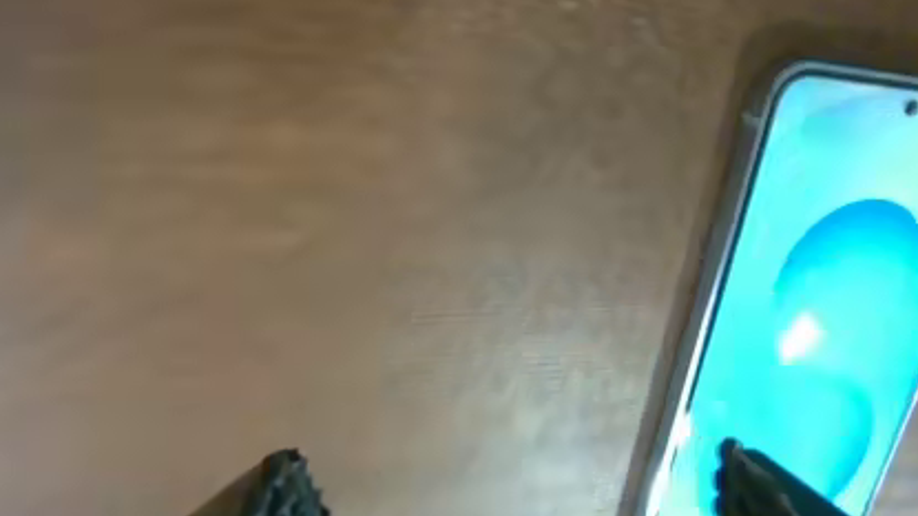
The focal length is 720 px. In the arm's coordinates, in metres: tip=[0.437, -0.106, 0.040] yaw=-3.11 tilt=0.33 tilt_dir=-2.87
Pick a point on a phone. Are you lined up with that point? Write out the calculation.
Phone: at (872, 156)
Going straight down, the gripper lands at: (435, 310)
Offset right in the picture ≈ 0.093 m
Offset up in the picture ≈ 0.027 m
Picture right, in the arm's axes = (cos(yaw), sin(yaw)) = (cos(-3.11), sin(-3.11)) = (-1.000, -0.032)
Picture up, in the arm's axes = (-sin(yaw), cos(yaw)) = (0.032, -1.000)
Move = offset right · picture right + offset up · picture up = 0.093 · (-1.000, -0.032) + 0.027 · (0.032, -1.000) = (-0.092, -0.030) m
Target = tip + move = (0.437, -0.106) + (-0.092, -0.030) = (0.345, -0.136) m
Distance to move = √((-0.092)² + (-0.030)²) = 0.097 m
Lined up (within 0.02 m)? 0.097 ≥ 0.02, so no
